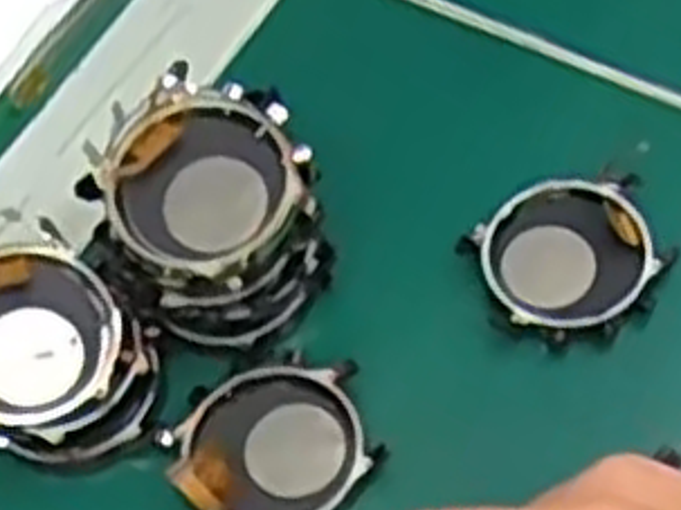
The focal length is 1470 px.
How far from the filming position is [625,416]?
0.46 meters

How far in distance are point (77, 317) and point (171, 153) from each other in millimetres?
51

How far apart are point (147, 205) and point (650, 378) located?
18.3 cm

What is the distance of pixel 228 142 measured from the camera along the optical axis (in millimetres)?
362

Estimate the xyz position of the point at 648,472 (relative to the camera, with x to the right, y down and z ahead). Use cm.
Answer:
(6.5, 4.6, 30.6)

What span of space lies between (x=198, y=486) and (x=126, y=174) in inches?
3.00

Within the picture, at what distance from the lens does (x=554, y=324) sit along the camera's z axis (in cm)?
37.0

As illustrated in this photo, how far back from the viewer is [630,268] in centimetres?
37.6

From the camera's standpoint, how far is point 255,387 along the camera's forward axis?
37.6cm

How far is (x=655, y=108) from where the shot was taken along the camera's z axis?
1.356ft

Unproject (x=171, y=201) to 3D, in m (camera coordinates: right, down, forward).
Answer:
(-0.040, -0.013, 0.359)

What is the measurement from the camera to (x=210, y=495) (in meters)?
0.35

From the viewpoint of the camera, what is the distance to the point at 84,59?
45.4 centimetres

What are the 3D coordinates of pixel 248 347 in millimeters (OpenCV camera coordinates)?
(-23, 24, 382)

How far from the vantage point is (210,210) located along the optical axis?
1.167 ft
